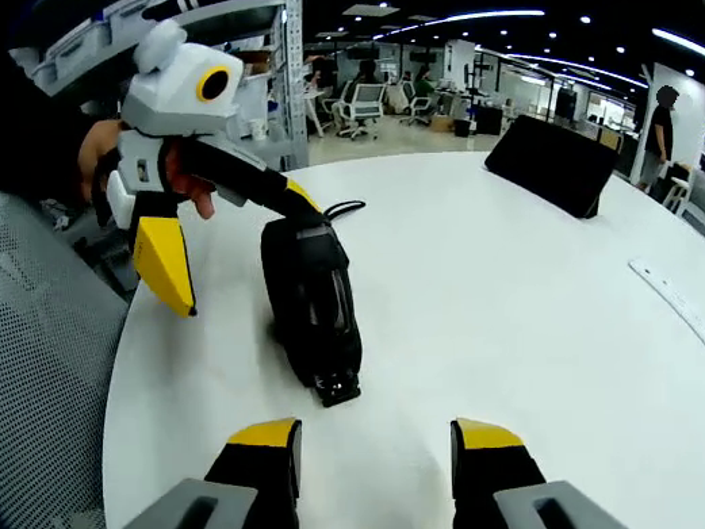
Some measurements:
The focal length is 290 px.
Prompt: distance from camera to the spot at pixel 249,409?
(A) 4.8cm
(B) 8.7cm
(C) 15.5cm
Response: (C) 15.5cm

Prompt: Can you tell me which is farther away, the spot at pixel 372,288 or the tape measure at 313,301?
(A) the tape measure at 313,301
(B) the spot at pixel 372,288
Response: (B) the spot at pixel 372,288

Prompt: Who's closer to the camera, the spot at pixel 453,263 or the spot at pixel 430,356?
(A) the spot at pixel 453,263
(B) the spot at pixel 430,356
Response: (B) the spot at pixel 430,356

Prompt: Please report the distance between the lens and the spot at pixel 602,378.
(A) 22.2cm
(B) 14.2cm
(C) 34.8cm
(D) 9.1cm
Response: (B) 14.2cm

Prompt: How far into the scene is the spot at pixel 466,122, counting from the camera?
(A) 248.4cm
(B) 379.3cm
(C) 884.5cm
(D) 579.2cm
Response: (B) 379.3cm

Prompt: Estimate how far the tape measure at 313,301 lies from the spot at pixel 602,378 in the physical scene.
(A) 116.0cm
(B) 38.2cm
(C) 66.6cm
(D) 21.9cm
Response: (D) 21.9cm

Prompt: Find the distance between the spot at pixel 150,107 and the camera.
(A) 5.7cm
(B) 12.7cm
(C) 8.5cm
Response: (B) 12.7cm

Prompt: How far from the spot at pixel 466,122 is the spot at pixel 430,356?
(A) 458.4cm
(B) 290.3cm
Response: (A) 458.4cm

